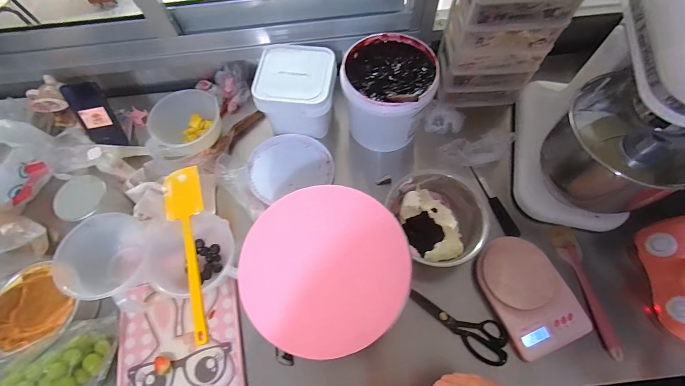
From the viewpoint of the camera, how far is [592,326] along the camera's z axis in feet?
1.925

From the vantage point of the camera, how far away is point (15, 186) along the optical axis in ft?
2.224

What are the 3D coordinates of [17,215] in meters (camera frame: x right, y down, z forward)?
(-0.699, 0.049, 0.710)

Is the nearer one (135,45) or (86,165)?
(86,165)

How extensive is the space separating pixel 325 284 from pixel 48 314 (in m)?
0.492

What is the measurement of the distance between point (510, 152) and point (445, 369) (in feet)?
1.693

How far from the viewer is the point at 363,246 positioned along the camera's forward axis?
0.570m

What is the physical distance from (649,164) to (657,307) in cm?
29.1

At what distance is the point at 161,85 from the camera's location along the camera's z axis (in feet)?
2.876

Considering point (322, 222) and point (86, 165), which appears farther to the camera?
point (86, 165)

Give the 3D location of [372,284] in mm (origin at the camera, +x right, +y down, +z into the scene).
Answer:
(51, 154, 543)

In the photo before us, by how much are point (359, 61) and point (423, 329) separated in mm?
616

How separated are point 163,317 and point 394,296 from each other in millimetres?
447

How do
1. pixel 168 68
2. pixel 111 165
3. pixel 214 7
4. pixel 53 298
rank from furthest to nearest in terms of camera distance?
pixel 168 68
pixel 214 7
pixel 111 165
pixel 53 298

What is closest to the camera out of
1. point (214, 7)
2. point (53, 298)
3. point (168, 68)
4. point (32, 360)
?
point (32, 360)

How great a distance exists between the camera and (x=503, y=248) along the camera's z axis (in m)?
0.628

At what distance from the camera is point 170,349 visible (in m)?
0.607

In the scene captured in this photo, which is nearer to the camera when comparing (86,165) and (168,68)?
(86,165)

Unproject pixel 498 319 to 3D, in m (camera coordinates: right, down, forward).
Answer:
(0.299, 0.243, 0.611)

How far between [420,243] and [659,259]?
44.0 cm

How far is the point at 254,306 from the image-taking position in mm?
528

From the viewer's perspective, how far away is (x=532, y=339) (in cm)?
57.6

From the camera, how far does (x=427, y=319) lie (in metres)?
0.720
